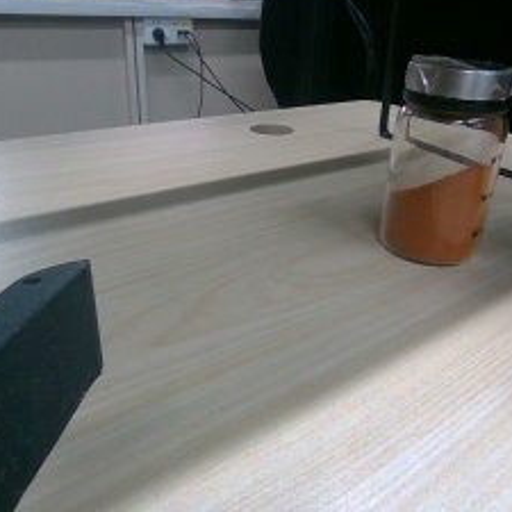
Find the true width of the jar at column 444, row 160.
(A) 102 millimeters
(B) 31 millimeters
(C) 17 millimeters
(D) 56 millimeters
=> D
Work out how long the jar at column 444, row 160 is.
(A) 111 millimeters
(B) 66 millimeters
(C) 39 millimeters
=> A
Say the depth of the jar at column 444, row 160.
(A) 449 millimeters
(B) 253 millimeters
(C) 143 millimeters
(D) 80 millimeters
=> B
